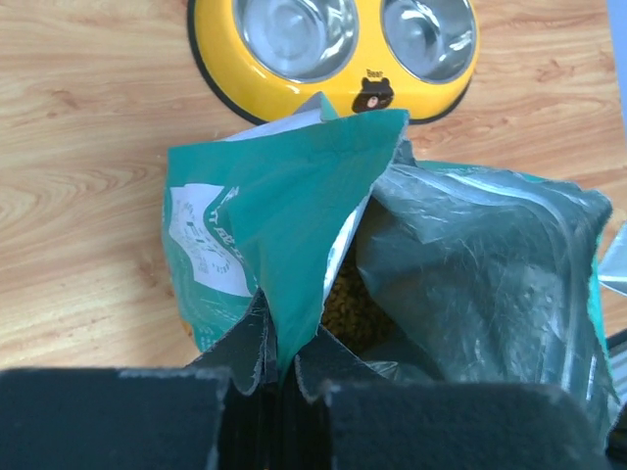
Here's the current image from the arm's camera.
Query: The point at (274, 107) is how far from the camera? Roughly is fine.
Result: 0.45m.
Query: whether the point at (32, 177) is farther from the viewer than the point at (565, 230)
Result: Yes.
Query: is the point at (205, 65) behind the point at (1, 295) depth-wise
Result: Yes.
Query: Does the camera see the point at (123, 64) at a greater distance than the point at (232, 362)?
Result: Yes.
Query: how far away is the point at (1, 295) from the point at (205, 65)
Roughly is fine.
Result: 0.30m.
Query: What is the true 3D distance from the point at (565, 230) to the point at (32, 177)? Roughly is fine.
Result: 0.42m.
